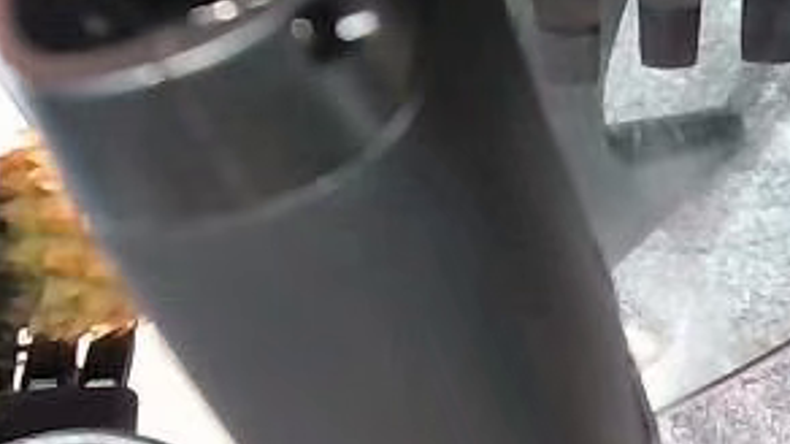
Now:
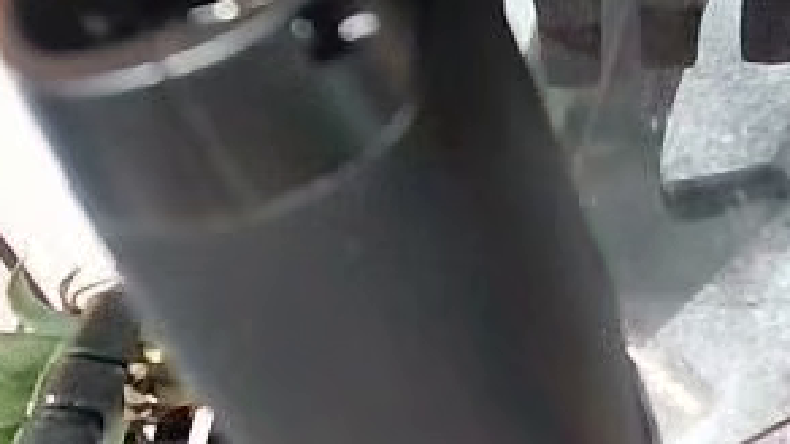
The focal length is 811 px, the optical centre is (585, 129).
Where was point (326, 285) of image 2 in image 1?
on the gripper
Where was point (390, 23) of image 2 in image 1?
on the gripper
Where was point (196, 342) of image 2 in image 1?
on the gripper
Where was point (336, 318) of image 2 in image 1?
on the gripper
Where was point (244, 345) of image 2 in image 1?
on the gripper
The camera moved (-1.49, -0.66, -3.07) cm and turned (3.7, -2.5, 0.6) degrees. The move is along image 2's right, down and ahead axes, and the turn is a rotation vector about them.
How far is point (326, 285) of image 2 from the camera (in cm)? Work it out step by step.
In image 1: it moves with the camera, so can't triangulate
Depth by eye ≈ 6.1 cm
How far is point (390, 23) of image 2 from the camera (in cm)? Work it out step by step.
In image 1: it moves with the camera, so can't triangulate
Depth by eye ≈ 5.5 cm
